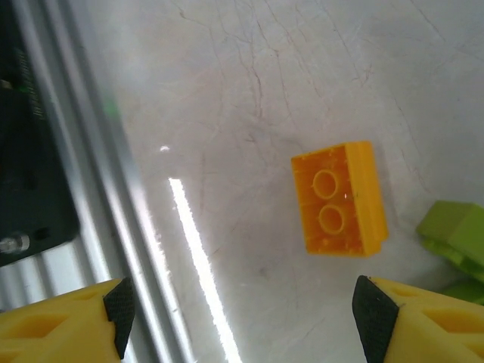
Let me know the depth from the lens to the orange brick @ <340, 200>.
I'd estimate 13 centimeters.
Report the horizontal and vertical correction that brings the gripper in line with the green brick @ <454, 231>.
9 centimeters to the right and 0 centimeters up should do it.
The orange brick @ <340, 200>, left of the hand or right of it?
Right, judging by the image.
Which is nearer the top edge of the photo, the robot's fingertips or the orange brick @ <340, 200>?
The orange brick @ <340, 200> is closer to the top edge than the robot's fingertips.
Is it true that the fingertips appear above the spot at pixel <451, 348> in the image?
Yes.
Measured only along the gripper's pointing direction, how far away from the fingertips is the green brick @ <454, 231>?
The green brick @ <454, 231> is 3 centimeters ahead.
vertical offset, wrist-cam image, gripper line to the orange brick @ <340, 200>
Around 1 centimeter up, I think.
